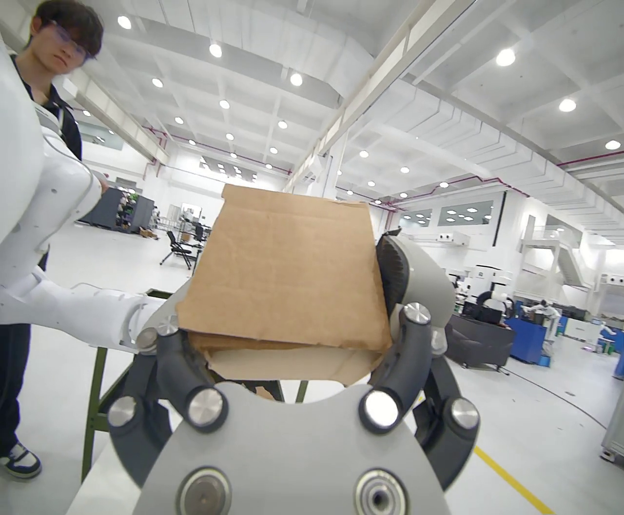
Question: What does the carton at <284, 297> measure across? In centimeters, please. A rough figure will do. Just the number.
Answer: 8

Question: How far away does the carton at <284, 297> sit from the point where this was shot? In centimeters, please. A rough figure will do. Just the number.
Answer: 9

